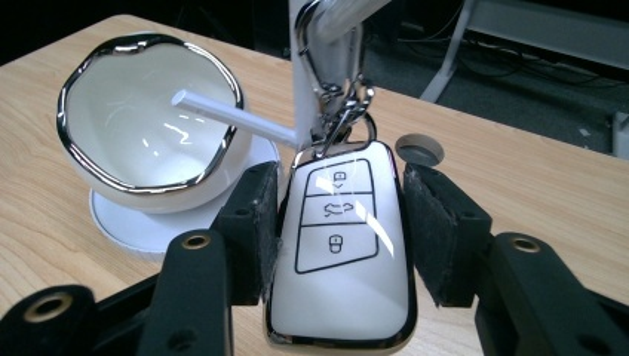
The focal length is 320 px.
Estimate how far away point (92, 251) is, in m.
0.259
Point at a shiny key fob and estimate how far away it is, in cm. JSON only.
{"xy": [341, 306], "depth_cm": 7.9}
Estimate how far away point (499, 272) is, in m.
0.065
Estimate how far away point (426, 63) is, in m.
1.669
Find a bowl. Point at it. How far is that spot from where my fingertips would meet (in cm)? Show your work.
Where the fingertips would meet: at (339, 196), depth ≈ 11.2 cm
Bowl: at (157, 157), depth ≈ 27.9 cm
Ahead = object depth - fingertip depth = 27.9 - 11.2 = 16.7 cm
Right of the fingertips ≈ -14.4 cm
Down from the fingertips ≈ -2.4 cm
Distance = √(ahead² + right² + down²) = √(16.7² + (-14.4)² + (-2.4)²) = 22.2 cm
